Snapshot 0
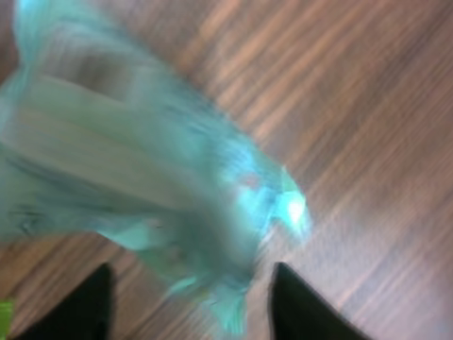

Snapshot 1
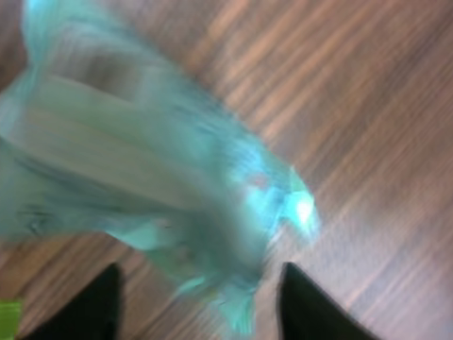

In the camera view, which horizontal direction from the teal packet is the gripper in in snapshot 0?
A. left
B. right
B
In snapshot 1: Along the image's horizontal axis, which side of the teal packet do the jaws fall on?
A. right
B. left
A
